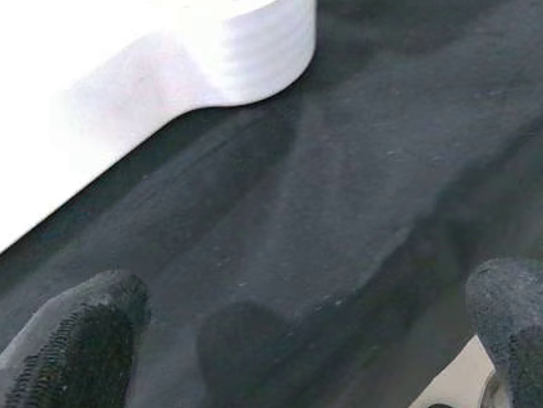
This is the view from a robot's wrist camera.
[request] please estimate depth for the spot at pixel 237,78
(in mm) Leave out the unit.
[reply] 207
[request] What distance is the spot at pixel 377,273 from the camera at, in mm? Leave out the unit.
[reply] 182
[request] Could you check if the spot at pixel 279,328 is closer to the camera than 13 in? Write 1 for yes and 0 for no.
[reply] 1
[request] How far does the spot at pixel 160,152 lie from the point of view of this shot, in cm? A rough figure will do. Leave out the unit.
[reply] 22
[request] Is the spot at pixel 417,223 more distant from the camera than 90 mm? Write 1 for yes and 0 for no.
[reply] 1
